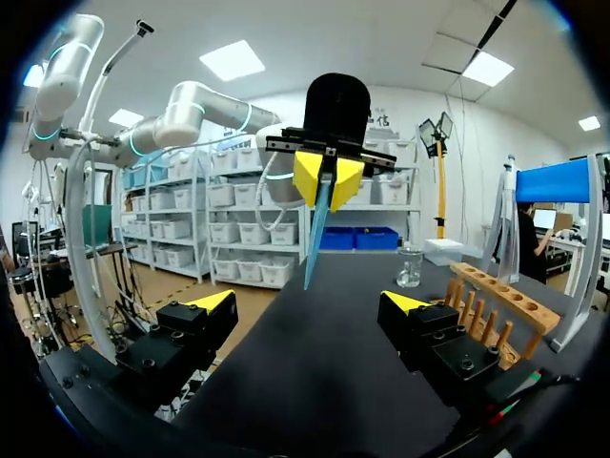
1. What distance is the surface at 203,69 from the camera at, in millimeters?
The camera is 1676 millimeters from the surface at 203,69.
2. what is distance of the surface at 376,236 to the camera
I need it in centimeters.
Its depth is about 178.3 centimeters.
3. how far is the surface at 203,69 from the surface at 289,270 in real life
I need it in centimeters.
~267.2 centimeters
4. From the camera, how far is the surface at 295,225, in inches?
The camera is 81.9 inches from the surface at 295,225.
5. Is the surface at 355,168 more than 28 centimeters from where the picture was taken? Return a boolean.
false
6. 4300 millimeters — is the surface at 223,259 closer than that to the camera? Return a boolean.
true
